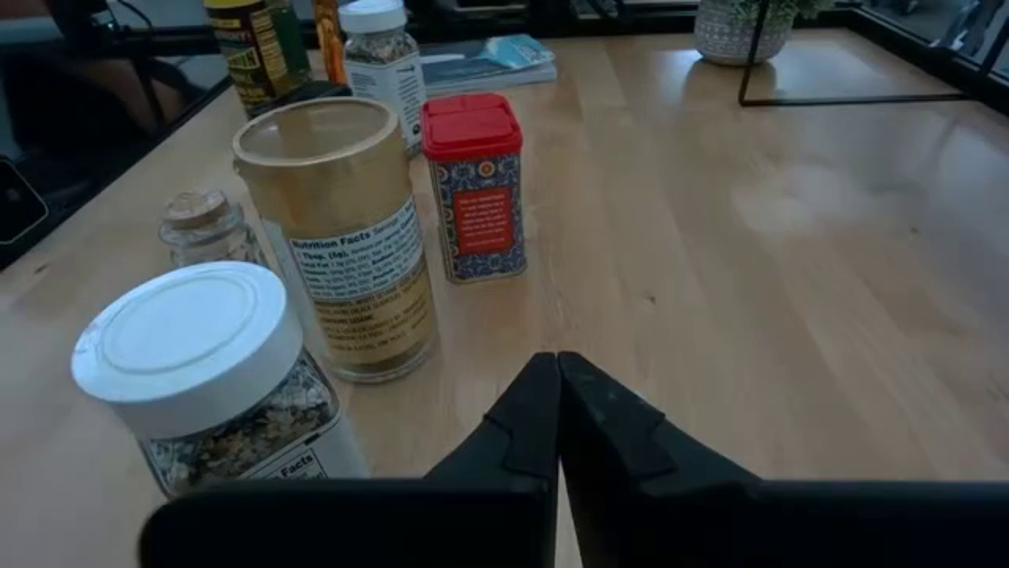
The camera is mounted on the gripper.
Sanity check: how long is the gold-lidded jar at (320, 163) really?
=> 11.9 centimeters
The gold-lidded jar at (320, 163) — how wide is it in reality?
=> 5.3 centimeters
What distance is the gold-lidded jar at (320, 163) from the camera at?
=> 16.3 centimeters
